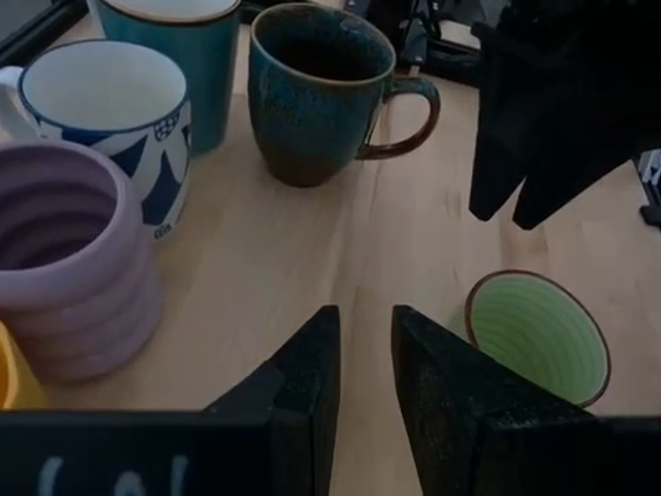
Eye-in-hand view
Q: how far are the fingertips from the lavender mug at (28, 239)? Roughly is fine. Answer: Approx. 21 centimeters
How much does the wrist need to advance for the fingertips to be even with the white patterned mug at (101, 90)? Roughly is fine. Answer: Approx. 15 centimeters
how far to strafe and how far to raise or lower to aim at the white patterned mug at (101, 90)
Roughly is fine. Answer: Left: 13 centimeters; up: 6 centimeters
